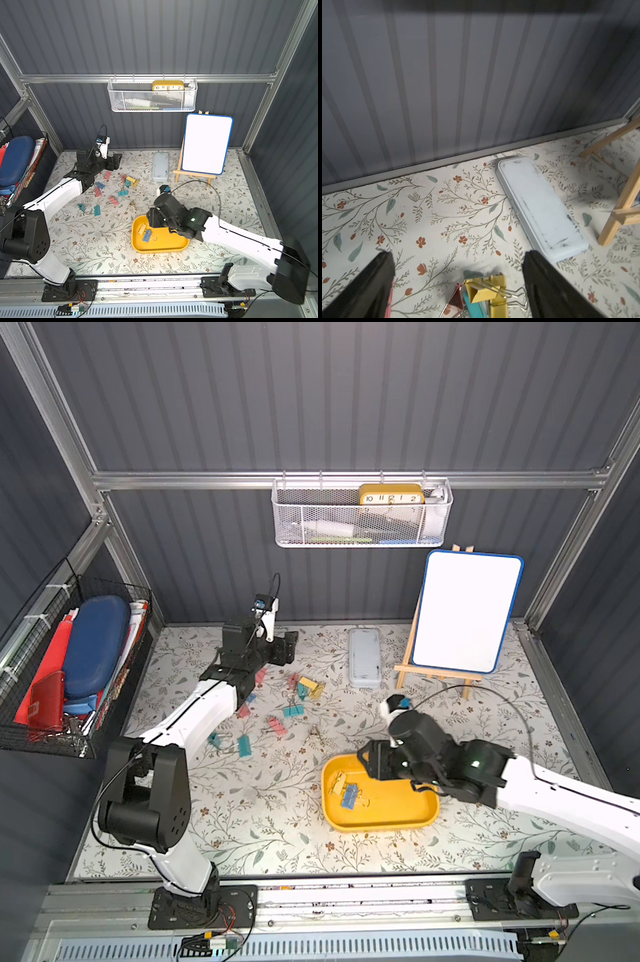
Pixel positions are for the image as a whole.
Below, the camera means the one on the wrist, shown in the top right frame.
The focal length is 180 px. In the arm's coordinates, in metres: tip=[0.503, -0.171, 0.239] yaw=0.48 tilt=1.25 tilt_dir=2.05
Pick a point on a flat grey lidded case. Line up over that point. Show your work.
Flat grey lidded case: pixel (540, 209)
Going straight down, the gripper lands at: (453, 309)
Error right in the picture ≈ 0.159 m
Error up in the picture ≈ 0.139 m
Picture right, in the arm's axes = (cos(yaw), sin(yaw)) = (cos(0.48), sin(0.48)) = (0.887, 0.462)
Picture up, in the arm's axes = (-sin(yaw), cos(yaw)) = (-0.462, 0.887)
Move = error right × picture right + error up × picture up = 0.159 × (0.887, 0.462) + 0.139 × (-0.462, 0.887) = (0.077, 0.197) m
New position = tip + move = (0.503, -0.171) + (0.077, 0.197) = (0.580, 0.026) m
Length of the move = √(0.077² + 0.197²) = 0.212 m
Lined up before moving (within 0.02 m)? 0.212 ≥ 0.02, so no
